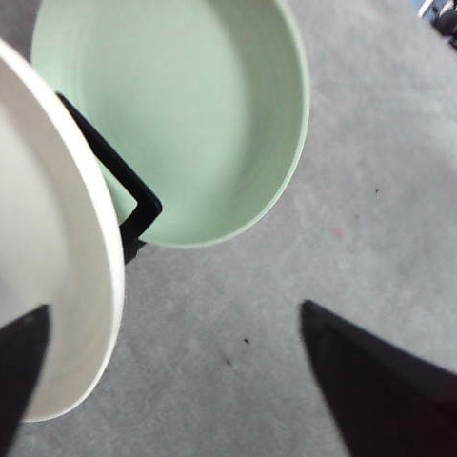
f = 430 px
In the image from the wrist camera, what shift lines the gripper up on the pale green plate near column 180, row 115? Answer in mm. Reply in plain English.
1 millimeter to the right and 41 millimeters up.
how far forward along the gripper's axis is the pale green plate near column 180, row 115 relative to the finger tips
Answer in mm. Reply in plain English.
About 191 millimeters.
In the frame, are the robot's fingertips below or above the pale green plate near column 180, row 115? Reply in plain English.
In the frame, the robot's fingertips are below the pale green plate near column 180, row 115.
